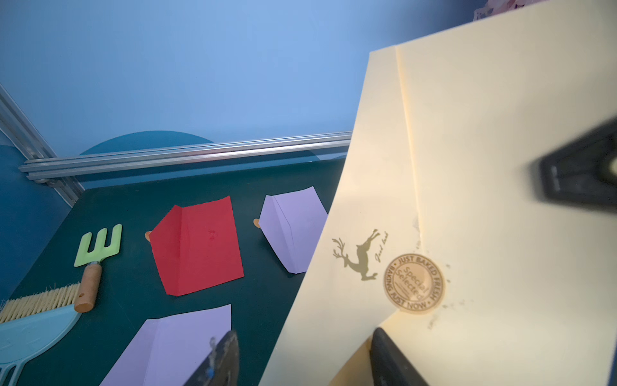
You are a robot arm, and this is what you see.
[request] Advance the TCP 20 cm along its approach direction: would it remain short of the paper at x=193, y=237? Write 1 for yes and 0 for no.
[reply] 1
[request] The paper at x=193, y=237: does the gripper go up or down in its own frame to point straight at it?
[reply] down
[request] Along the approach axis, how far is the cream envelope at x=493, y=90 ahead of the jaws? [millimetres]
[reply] 68 mm
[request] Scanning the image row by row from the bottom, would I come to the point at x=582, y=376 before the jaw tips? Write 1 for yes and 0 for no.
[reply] 1
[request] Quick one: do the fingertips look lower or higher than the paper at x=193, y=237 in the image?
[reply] lower
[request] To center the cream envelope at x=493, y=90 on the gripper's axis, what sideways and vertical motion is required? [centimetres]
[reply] right 10.2 cm and up 9.0 cm
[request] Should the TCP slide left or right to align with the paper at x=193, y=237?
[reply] left
